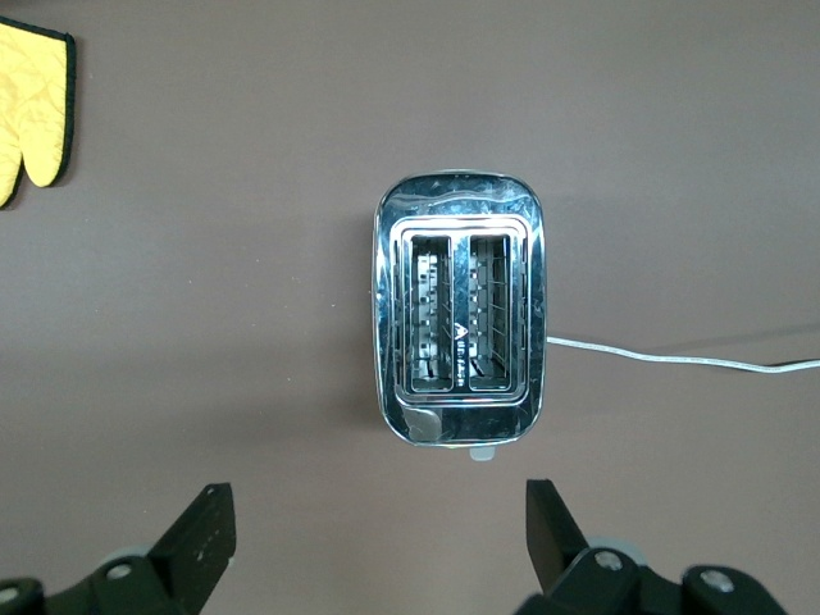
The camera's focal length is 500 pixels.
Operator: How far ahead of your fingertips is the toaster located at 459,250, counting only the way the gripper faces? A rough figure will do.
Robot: 0.29 m.
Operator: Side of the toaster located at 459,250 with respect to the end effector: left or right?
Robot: I'd say right.
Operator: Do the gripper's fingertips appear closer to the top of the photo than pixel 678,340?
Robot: No.
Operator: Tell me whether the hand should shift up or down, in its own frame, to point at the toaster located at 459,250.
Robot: Shift up.
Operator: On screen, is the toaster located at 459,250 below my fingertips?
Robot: No.
